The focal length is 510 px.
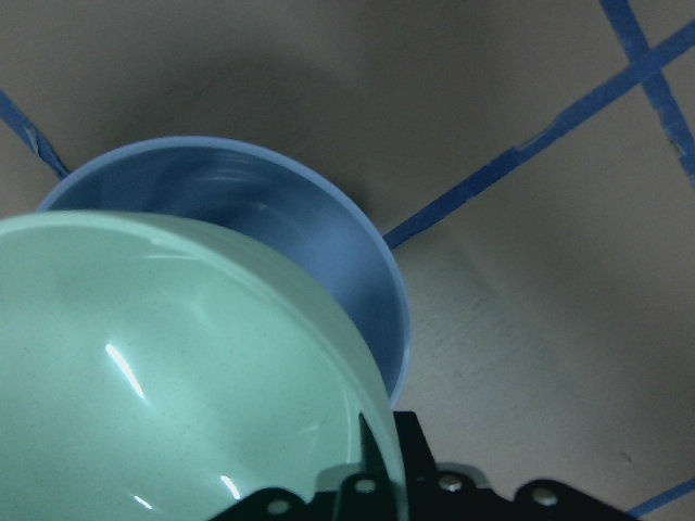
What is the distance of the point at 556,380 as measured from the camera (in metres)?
0.30

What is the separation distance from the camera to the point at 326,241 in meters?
0.25

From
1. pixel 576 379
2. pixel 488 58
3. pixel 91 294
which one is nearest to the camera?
pixel 91 294

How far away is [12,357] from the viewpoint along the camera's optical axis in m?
0.17

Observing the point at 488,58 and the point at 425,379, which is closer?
the point at 488,58

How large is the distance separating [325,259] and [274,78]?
90 mm

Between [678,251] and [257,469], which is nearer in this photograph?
[257,469]

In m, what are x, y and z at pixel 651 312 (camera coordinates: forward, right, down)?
(0.281, 0.163, 0.029)

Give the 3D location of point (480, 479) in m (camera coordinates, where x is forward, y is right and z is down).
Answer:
(0.116, 0.028, 0.050)

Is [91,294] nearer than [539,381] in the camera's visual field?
Yes

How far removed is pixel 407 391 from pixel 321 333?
0.18m

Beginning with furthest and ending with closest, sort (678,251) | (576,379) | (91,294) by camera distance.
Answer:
(576,379) > (678,251) > (91,294)

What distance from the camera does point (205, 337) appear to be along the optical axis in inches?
7.54

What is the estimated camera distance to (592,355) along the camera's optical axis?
293 millimetres

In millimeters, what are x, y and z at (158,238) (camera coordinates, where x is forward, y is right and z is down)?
(147, -58, -6)

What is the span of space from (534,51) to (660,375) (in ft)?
0.66

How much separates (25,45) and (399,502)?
244mm

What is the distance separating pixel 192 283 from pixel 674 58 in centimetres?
23.1

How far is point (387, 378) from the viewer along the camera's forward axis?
0.24 metres

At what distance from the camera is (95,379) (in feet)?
0.61

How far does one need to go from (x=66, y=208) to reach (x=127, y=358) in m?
0.07

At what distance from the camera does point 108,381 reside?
18.9 centimetres

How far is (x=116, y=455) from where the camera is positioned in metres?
0.19
